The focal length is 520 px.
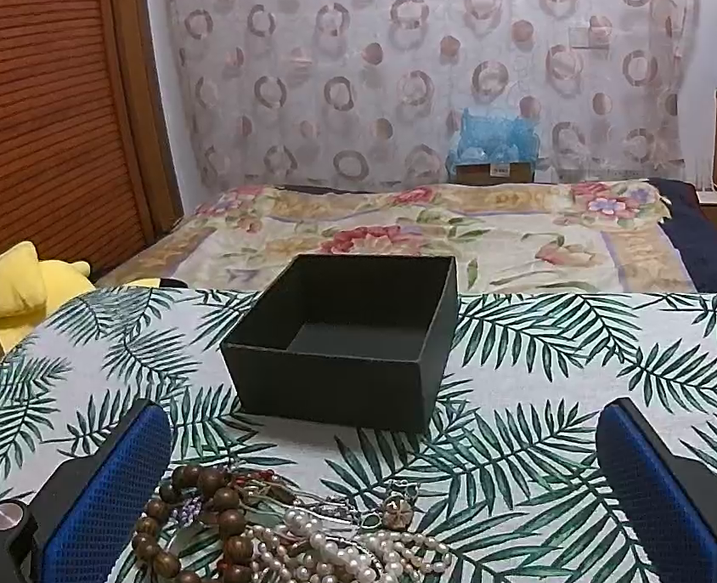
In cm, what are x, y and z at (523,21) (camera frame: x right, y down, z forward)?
(65.4, -107.3, 181.8)

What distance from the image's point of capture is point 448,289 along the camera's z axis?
1.158 ft

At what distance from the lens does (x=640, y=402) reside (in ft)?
0.96

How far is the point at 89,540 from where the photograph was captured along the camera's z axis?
75mm

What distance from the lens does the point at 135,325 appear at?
475 millimetres

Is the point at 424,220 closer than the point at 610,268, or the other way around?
the point at 610,268

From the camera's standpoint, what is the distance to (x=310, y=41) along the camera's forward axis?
203.3 cm

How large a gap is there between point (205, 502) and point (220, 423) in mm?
91

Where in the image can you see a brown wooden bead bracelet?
[184, 536]

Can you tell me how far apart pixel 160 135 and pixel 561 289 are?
2042 millimetres

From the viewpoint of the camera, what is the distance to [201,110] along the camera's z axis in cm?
229.9

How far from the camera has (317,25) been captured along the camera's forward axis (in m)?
2.00

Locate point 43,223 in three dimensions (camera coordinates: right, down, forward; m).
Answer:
(-0.752, -0.151, 1.079)

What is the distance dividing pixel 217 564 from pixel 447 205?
128.8cm

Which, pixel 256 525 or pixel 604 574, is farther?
pixel 256 525

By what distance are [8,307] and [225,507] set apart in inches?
25.56

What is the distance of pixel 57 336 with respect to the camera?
0.47 metres

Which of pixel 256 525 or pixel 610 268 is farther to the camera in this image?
pixel 610 268
